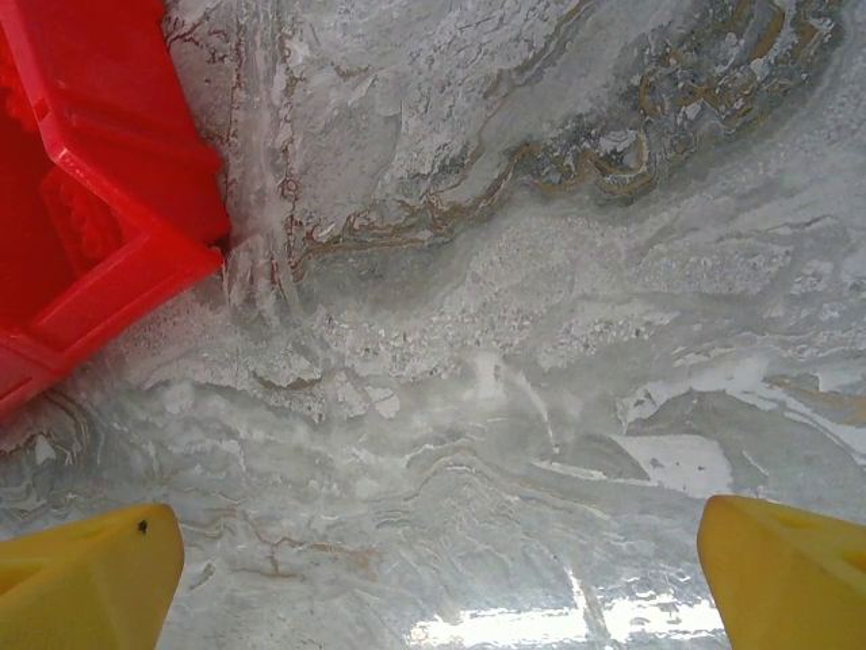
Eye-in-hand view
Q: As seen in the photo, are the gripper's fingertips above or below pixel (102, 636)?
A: The gripper's fingertips appear above pixel (102, 636) in the photo.
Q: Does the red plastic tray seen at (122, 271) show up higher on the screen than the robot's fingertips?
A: Yes.
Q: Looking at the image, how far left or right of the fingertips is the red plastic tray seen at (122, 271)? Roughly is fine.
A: From here, 5 inches to the left.
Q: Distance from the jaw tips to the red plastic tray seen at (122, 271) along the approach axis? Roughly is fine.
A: It's 6 inches.
